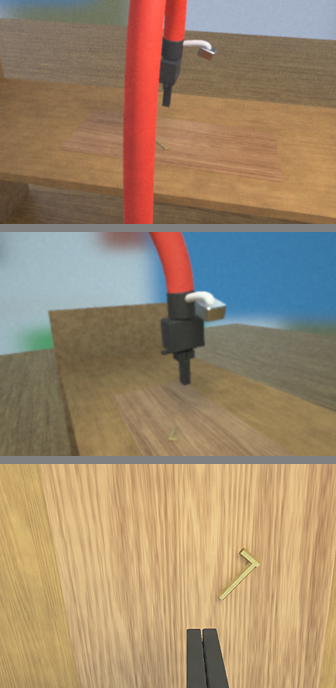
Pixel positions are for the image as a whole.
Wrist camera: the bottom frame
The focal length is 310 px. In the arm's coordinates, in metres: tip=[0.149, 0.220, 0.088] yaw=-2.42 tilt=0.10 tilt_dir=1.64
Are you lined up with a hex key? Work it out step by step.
Hex key: pixel (242, 574)
Spot straight below the gripper: (203, 573)
Error right in the image ≈ 0.035 m
Error up in the image ≈ 0.002 m
Image right, in the arm's axes = (cos(yaw), sin(yaw)) = (cos(-2.42), sin(-2.42)) = (-0.751, -0.661)
Image up, in the arm's axes = (-sin(yaw), cos(yaw)) = (0.661, -0.751)
Move = error right * image right + error up * image up = 0.035 * (-0.751, -0.661) + 0.002 * (0.661, -0.751) = (-0.025, -0.025) m
Goal = tip + move = (0.149, 0.220) + (-0.025, -0.025) = (0.124, 0.195) m
Length of the move = sqrt((-0.025)^2 + (-0.025)^2) = 0.035 m
Lined up (within 0.02 m)? 0.035 >= 0.02, so no
